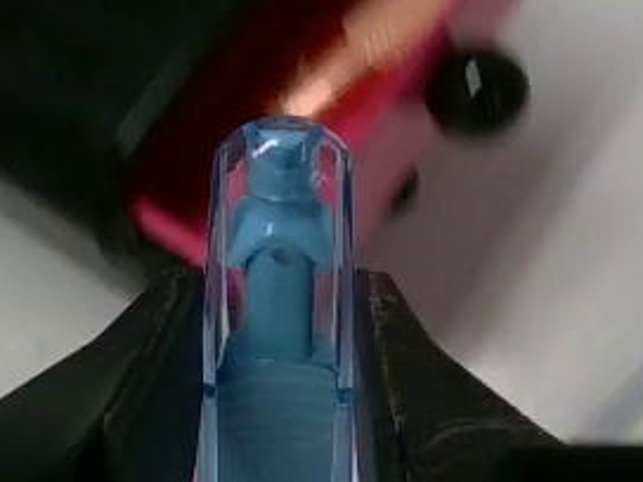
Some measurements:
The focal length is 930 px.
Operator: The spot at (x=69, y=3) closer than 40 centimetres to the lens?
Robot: yep
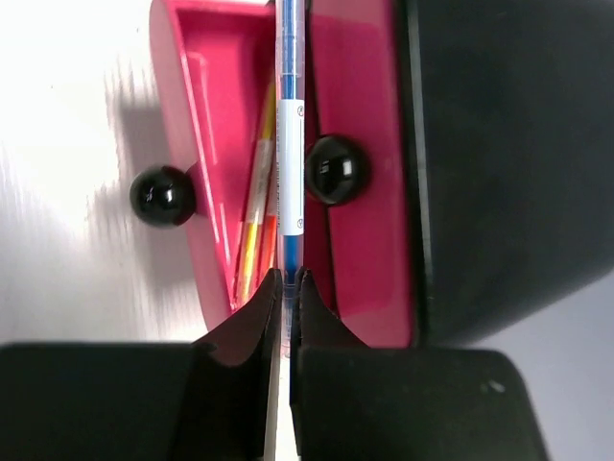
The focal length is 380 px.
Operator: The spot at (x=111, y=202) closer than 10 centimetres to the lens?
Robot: nope
